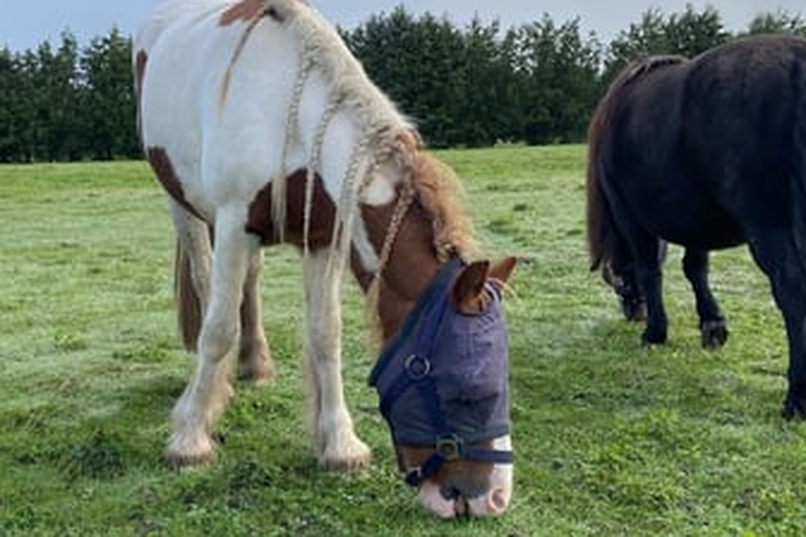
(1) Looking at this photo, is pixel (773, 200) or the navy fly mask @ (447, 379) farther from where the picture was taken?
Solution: pixel (773, 200)
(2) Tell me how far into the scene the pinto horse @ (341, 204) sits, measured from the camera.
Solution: 2.59 m
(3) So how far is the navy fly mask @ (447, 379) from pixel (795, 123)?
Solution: 1.43 m
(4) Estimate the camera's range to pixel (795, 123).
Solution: 3.00 m
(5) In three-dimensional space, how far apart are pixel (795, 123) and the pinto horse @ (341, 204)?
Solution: 1.39 m
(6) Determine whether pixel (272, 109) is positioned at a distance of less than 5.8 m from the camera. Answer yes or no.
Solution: yes
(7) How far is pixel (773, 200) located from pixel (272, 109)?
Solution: 1.53 m
